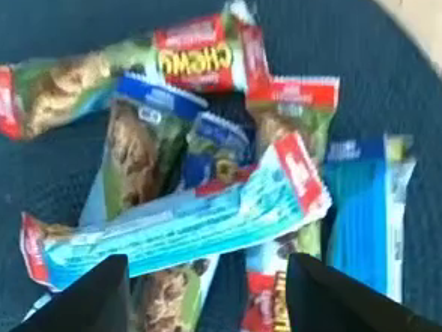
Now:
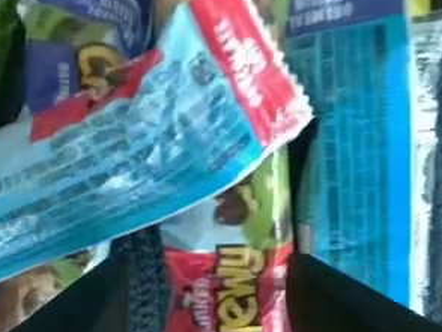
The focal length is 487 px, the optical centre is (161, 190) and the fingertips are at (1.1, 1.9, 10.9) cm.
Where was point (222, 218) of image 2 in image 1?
[281, 255]
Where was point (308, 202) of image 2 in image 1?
[331, 254]
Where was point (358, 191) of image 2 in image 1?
[358, 250]
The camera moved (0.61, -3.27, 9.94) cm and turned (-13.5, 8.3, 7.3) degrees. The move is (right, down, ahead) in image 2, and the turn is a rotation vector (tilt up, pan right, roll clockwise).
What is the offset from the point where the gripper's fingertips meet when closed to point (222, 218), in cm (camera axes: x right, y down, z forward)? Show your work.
Match in image 1: (281, 255)
Lens distortion: small
Without the rotation = (281, 255) rotated by (13.5, -8.3, -7.3) degrees = (208, 129)
Disparity in y = 129 - 218 = -89 px
Pixels from centre = 129 - 190 = -61 px
Depth = (focal length * move down - pixels from centre * move ahead) / disparity = (487 * (-3.27) - (-61) * 9.94) / (-89) = (-1592.49 - (-606.34)) / (-89) = -986.15 / (-89) = 11.1 cm
Right of the camera = (x - centre x) * depth / focal length = (222 - 161) * 11.1 / 487 = 1.4 cm
Down from the camera = (y - centre y) * depth / focal length = (218 - 190) * 11.1 / 487 = 0.6 cm
From the fingertips = (right, down, depth) - fingertips = (1.4, 0.6, 11.1) - (1.1, 1.9, 10.9) = (0.3, -1.3, 0.2) cm
Between the fingers? maybe
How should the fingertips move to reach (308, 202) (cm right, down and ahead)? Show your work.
Match in image 1: (331, 254)
Lens distortion: small
Without the rotation = (331, 254) rotated by (13.5, -8.3, -7.3) degrees = (255, 122)
Disparity in y = 122 - 202 = -80 px
Pixels from centre = 122 - 190 = -68 px
Depth = (focal length * move down - pixels from centre * move ahead) / disparity = (487 * (-3.27) - (-68) * 9.94) / (-80) = (-1592.49 - (-675.92)) / (-80) = -916.57 / (-80) = 11.5 cm
Right of the camera = (x - centre x) * depth / focal length = (308 - 161) * 11.5 / 487 = 3.5 cm
Down from the camera = (y - centre y) * depth / focal length = (202 - 190) * 11.5 / 487 = 0.3 cm
From the fingertips = (right, down, depth) - fingertips = (3.5, 0.3, 11.5) - (1.1, 1.9, 10.9) = (2.4, -1.6, 0.6) cm
Between the fingers? maybe
